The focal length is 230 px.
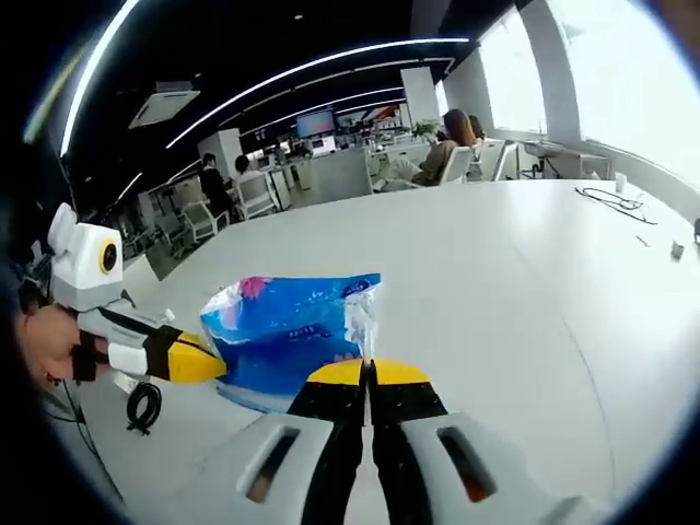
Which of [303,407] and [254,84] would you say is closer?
[303,407]

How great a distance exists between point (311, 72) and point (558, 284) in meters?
5.534

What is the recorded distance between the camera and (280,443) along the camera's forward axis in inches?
1.79

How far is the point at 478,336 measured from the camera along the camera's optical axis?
10.33 inches

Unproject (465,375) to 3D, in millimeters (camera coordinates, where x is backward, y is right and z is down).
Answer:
(-221, 120, 139)

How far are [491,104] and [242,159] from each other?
13.661 feet

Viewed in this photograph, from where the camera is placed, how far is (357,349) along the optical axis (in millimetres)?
115

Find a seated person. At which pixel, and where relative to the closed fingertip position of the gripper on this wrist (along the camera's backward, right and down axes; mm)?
[451, 148], offset (-1256, 609, -796)

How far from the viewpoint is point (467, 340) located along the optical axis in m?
0.262

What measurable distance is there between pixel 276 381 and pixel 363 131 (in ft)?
20.221

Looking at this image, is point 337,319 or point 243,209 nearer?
point 337,319

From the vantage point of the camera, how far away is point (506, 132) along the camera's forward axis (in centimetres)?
279.9

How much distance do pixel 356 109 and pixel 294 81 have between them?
1.799 metres

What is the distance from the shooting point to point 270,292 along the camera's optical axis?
17.2cm

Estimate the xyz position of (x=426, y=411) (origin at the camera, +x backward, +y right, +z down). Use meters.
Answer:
(-0.061, 0.021, 0.051)

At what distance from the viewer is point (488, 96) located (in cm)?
298.5

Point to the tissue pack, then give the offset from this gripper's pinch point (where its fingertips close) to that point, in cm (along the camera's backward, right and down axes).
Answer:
[290,334], offset (-0.6, -5.5, -0.6)

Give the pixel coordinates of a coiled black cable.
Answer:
(142,403)

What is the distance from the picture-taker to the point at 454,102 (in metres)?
4.599
